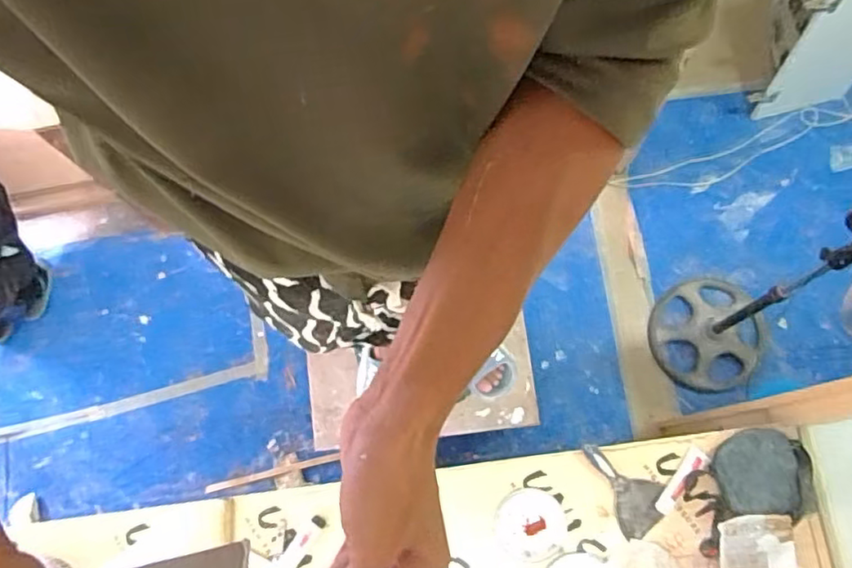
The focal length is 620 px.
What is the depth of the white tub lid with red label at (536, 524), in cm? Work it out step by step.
Edge pixels: (531, 487), (531, 562)
Actual size ≈ 16.5 cm
Apparent size = 562 − 487 = 75 px
Distance = focal length × actual size / apparent size = 620 × 16.5 / 75 = 136.4 cm
